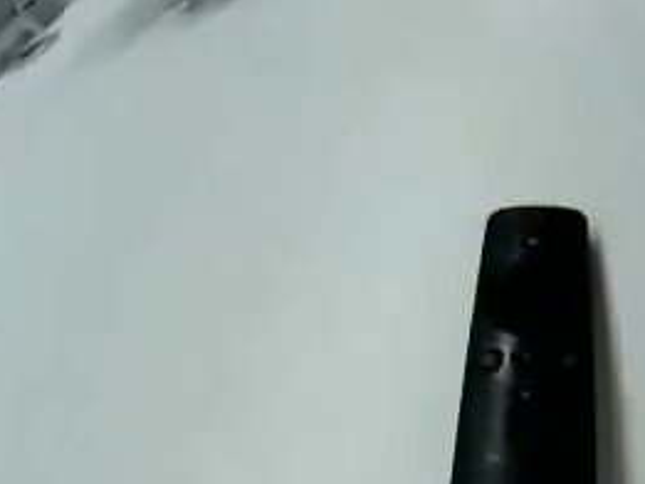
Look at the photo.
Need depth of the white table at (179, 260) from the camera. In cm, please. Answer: 26.5 centimetres, roughly.
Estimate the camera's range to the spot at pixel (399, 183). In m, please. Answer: It's about 0.233 metres away.
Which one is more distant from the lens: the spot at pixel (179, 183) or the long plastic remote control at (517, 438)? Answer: I'd go with the spot at pixel (179, 183).
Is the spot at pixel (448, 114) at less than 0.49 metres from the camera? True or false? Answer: True
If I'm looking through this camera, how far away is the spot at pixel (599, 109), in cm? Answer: The depth is 21.5 centimetres.
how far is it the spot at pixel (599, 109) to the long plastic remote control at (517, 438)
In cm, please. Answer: They're about 17.3 centimetres apart.
